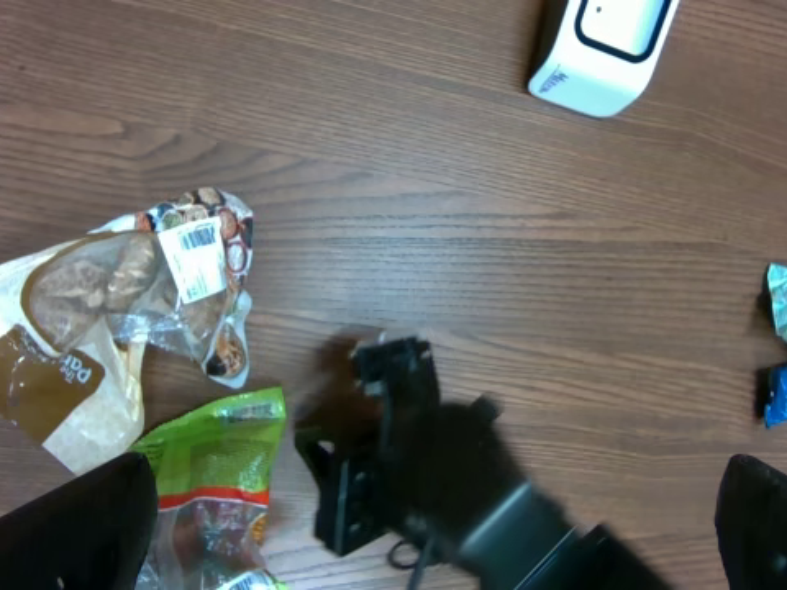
fingertips → the packet at (x=115, y=300) (inches): 12
